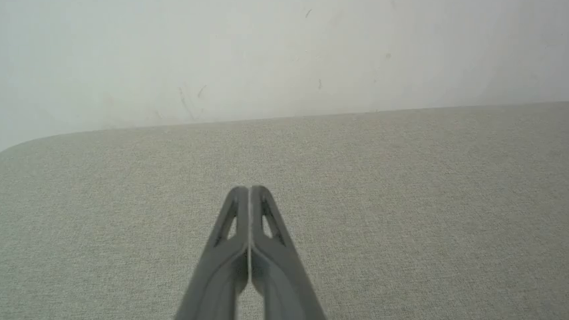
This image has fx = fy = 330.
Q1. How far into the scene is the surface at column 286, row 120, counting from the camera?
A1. About 446 mm

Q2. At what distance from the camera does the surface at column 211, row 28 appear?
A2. About 538 mm

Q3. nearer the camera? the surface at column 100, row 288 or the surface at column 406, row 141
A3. The surface at column 100, row 288

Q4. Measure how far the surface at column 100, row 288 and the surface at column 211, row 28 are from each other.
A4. About 435 mm

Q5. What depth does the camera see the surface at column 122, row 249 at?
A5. About 275 mm

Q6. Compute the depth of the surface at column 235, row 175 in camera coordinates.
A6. About 350 mm

